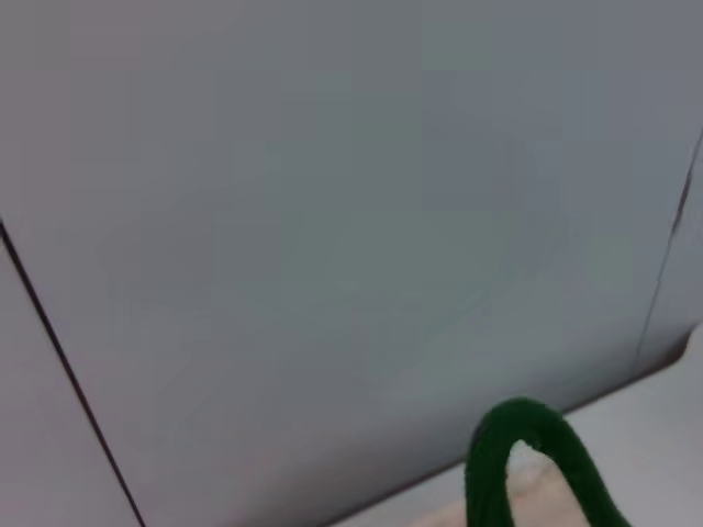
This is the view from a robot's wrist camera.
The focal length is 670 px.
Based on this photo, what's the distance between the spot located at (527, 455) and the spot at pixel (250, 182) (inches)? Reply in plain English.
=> My estimate is 11.6 inches.
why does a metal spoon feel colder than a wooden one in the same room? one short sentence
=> metal conducts heat away from your hand faster than wood does.
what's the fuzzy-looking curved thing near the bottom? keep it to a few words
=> a bent green loop, maybe pipe cleaner
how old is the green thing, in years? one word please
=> unknown
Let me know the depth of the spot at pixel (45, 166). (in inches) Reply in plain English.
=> Around 10.4 inches.
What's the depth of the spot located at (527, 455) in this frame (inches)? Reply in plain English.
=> It's 18.6 inches away.
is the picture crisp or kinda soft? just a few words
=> kinda soft and blurry
